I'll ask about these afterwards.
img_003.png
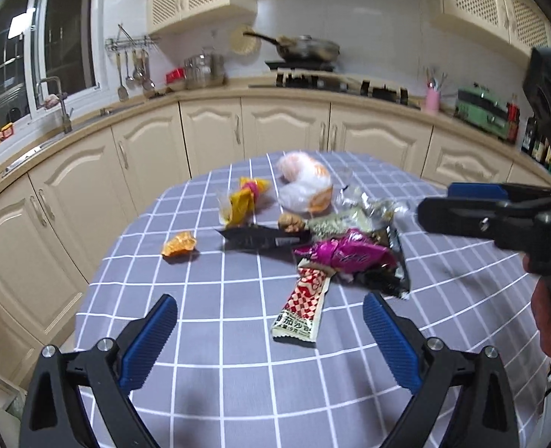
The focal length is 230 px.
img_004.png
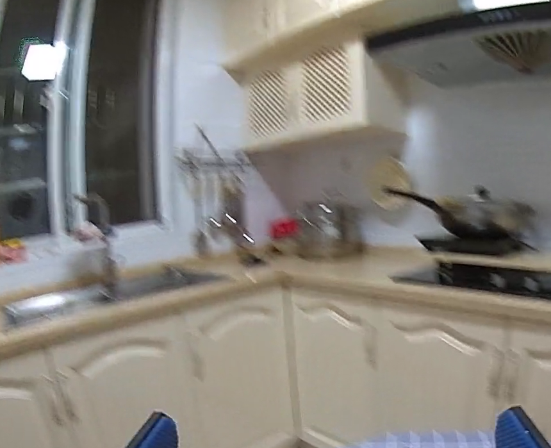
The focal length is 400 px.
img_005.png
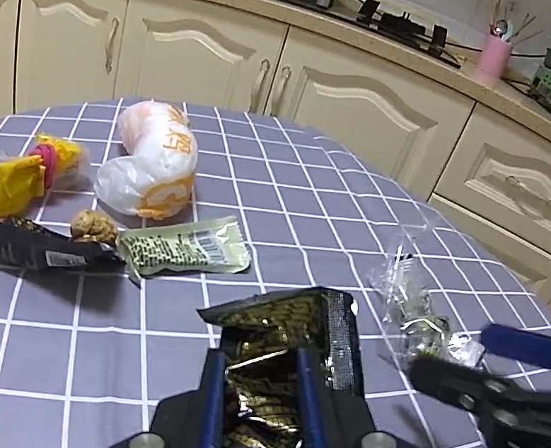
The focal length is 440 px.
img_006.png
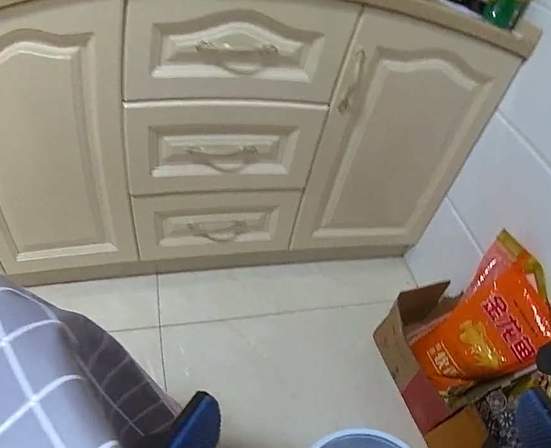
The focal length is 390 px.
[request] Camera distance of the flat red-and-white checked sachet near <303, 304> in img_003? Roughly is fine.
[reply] 169 millimeters
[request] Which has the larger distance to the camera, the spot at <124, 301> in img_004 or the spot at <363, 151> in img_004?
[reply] The spot at <363, 151> in img_004
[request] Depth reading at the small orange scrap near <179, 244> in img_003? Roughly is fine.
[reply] 218 millimeters
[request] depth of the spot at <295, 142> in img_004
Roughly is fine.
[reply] 1806 millimeters
